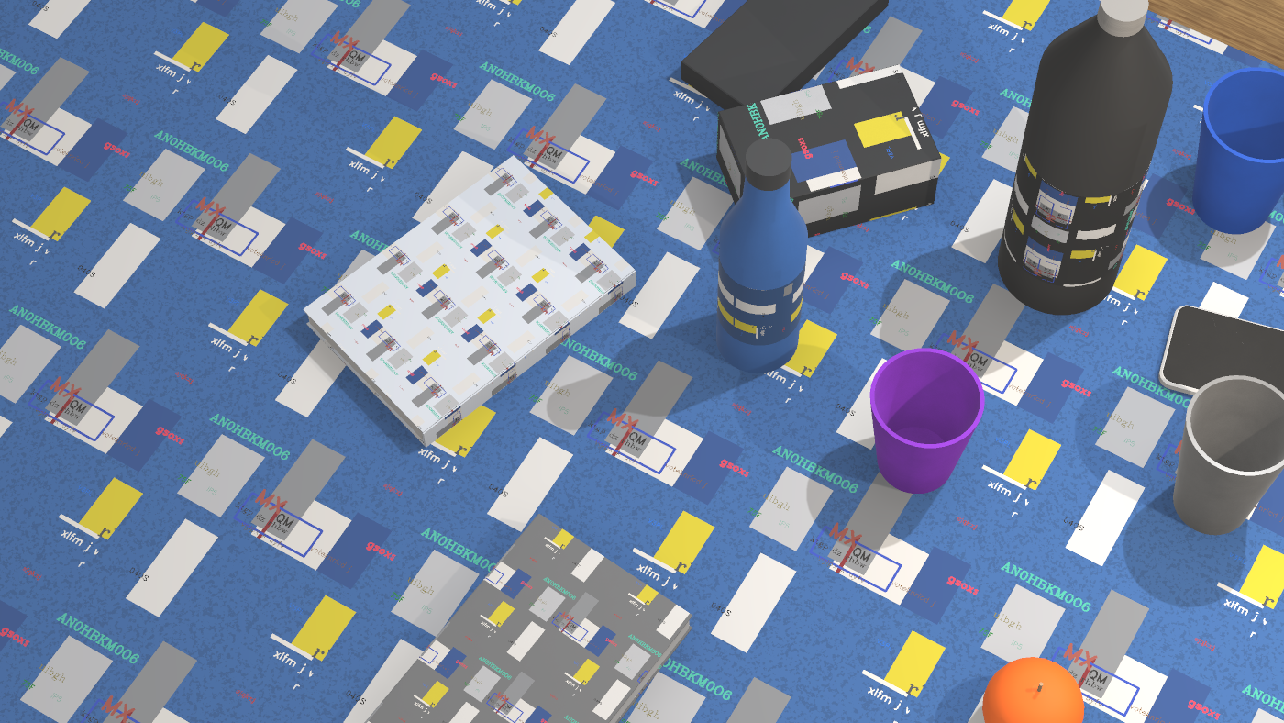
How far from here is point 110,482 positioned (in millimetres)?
1759

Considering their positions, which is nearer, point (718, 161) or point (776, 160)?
point (776, 160)

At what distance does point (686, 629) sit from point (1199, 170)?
512mm

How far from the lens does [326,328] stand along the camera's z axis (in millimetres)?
1795

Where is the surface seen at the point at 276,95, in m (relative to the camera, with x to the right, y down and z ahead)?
(-0.282, -0.205, 1.924)

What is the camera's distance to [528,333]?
1.792 m

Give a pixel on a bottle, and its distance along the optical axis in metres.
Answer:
[1084, 160], 1.651 metres

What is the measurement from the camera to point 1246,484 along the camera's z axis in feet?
5.393

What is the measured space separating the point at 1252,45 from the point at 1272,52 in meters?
0.023

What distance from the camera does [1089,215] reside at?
5.595ft

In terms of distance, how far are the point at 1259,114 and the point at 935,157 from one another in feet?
0.789

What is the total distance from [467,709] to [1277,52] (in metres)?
1.451

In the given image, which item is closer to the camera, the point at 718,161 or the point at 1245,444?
the point at 1245,444

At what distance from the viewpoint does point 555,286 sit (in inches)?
71.32

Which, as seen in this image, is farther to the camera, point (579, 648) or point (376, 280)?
point (376, 280)

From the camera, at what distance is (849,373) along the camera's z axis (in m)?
1.798

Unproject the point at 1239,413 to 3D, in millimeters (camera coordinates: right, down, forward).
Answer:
(406, 35, 1695)

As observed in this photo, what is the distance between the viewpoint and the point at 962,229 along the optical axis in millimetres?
1859
